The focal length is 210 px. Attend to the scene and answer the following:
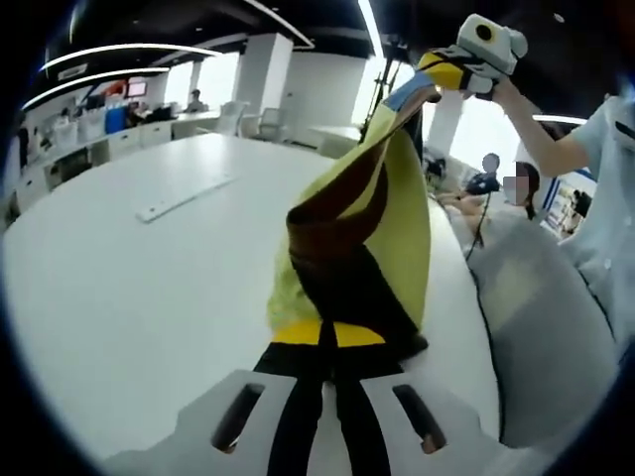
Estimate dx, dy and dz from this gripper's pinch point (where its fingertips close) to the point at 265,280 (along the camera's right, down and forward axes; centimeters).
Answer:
(-6.8, 0.6, 11.2)

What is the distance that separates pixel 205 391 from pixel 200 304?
0.093m

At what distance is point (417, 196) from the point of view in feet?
0.522

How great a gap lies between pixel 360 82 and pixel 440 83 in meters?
4.794

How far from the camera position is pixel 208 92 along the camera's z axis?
13.738 feet

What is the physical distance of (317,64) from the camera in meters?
3.686

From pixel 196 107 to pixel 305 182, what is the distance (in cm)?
429.7

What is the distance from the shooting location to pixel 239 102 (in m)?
1.889

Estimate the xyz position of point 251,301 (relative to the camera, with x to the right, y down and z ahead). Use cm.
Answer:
(-7.9, 7.4, 20.6)

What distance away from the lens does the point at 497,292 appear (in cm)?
27.7

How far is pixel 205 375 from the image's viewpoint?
0.125 metres

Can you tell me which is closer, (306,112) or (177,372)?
(177,372)

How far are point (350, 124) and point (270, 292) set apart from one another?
15.549 ft

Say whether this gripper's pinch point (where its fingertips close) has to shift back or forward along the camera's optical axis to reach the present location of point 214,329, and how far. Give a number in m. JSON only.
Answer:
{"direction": "forward", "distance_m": 0.042}

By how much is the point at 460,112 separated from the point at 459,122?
0.827ft

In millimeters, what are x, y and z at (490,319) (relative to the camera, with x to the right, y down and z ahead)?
(265, 141, 238)

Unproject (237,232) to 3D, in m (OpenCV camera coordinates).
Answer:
(-0.135, 0.000, 0.303)

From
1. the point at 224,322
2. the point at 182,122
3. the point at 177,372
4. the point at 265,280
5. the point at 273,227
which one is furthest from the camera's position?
the point at 182,122

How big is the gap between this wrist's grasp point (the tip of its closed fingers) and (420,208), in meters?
0.112

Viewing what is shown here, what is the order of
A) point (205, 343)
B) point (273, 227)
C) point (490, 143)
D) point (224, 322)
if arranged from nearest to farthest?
point (205, 343)
point (224, 322)
point (273, 227)
point (490, 143)

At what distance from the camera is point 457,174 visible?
391.6cm

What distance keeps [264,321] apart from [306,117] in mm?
5003

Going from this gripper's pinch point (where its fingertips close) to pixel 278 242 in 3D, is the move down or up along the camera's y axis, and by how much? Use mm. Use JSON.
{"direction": "up", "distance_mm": 35}

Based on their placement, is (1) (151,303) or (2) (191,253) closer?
(1) (151,303)

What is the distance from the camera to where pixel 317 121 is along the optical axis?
14.251 feet

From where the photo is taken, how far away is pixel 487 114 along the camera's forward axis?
3181 mm

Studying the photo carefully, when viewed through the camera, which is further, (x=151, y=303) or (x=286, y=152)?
(x=286, y=152)
